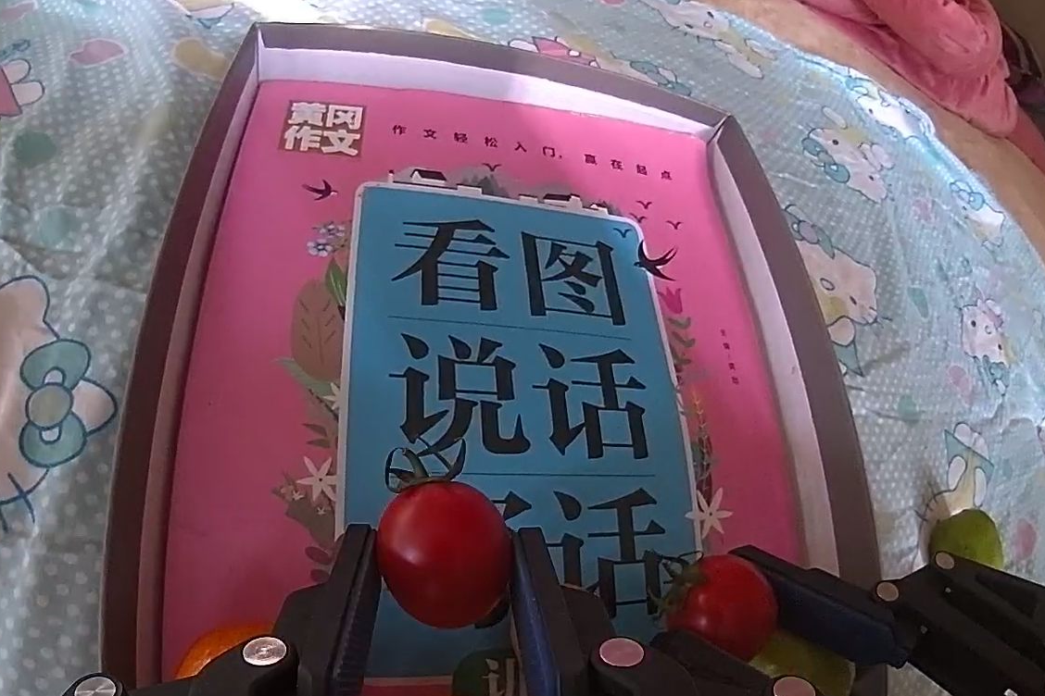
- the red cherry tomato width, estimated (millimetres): 28
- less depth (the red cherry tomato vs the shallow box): red cherry tomato
